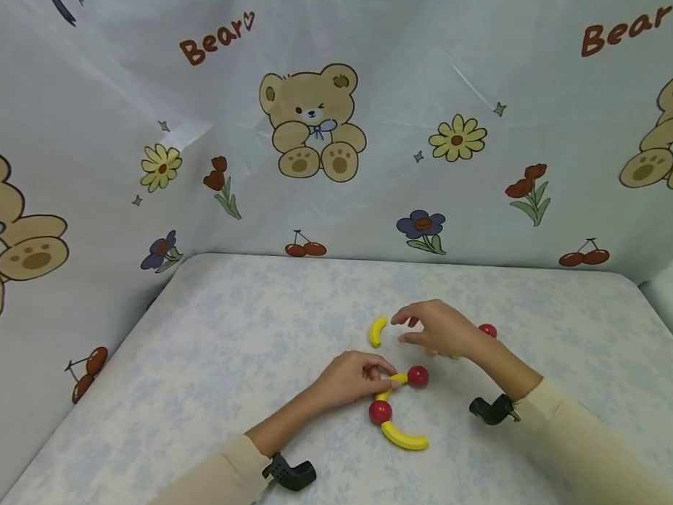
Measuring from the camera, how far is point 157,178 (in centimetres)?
56.1

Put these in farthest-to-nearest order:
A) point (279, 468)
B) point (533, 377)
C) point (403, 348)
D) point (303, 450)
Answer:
point (403, 348) → point (303, 450) → point (279, 468) → point (533, 377)

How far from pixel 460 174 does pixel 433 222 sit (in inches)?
4.94

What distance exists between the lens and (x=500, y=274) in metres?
0.703

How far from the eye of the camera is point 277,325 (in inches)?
25.69

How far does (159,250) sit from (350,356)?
43.6 centimetres

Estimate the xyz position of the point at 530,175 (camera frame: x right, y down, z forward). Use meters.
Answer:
(0.350, -0.155, 0.587)

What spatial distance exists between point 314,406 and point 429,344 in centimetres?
18.7

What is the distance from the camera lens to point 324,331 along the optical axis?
2.093ft

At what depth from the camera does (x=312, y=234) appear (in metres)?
0.763

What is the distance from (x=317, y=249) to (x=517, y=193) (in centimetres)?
43.4

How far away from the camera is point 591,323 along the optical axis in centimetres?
60.5

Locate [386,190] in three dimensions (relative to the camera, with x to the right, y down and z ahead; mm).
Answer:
(96, -132, 651)

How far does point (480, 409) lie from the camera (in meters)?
0.447

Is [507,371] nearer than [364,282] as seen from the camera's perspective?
Yes

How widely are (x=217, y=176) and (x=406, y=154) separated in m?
0.385

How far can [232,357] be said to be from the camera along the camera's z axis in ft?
1.980

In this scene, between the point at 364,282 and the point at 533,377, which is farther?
the point at 364,282

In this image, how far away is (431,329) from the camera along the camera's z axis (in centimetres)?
45.8

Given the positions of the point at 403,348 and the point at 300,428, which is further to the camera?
the point at 403,348

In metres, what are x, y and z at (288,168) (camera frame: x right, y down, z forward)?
(-0.089, -0.175, 0.647)

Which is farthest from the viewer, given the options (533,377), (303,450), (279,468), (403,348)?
(403,348)

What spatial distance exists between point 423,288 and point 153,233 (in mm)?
529
